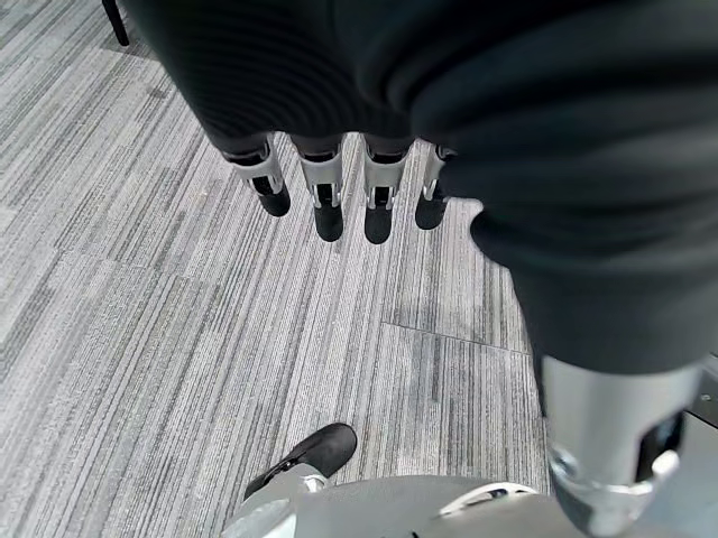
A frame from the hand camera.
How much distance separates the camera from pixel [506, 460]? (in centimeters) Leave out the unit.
57.4
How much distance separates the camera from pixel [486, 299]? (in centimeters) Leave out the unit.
69.4
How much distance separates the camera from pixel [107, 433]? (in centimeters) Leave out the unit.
49.5
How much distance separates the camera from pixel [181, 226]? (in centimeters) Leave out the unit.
64.6
